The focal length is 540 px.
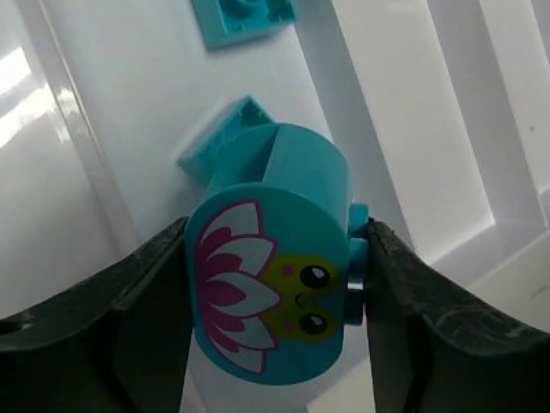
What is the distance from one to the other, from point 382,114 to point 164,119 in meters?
0.10

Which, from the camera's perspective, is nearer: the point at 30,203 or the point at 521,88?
the point at 30,203

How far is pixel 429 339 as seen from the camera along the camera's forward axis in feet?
0.23

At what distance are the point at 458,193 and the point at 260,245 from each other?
0.589ft

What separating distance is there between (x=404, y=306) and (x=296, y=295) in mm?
44

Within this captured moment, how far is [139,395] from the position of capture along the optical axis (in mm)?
95

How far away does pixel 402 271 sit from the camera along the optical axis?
0.10 meters

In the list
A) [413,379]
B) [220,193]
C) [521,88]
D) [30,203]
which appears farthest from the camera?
[521,88]

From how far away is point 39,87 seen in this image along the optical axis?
0.19 meters

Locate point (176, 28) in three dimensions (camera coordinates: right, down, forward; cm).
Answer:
(-3.8, -6.9, 20.6)

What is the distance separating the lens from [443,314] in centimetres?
8.3

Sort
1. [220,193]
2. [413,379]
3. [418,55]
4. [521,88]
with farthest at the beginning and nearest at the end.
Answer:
[521,88], [418,55], [220,193], [413,379]

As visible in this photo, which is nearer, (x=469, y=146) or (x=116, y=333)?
(x=116, y=333)

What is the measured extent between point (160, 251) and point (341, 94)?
129mm

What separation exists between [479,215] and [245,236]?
195 mm

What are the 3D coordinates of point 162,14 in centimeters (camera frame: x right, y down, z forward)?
(-4.3, -7.3, 20.4)

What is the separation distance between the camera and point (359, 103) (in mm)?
216

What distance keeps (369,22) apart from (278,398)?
168 millimetres

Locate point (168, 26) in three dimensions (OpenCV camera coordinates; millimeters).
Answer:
(-41, -69, 205)

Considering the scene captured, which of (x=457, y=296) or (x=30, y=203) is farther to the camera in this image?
(x=30, y=203)

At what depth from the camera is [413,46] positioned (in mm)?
259

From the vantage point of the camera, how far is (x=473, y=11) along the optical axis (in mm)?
245

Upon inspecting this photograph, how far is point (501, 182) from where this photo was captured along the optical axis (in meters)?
0.27
